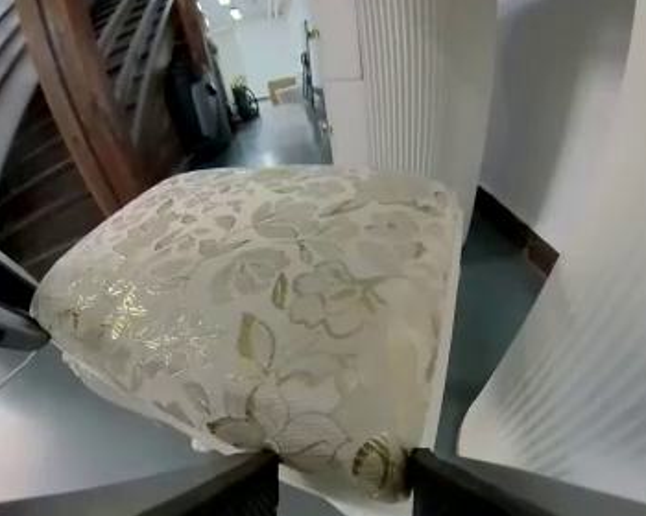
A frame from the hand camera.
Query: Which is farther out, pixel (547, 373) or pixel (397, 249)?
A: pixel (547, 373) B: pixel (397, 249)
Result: A
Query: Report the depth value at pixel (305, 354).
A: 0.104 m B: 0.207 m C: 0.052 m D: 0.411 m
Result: A
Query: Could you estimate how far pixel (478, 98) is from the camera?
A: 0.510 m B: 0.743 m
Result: A
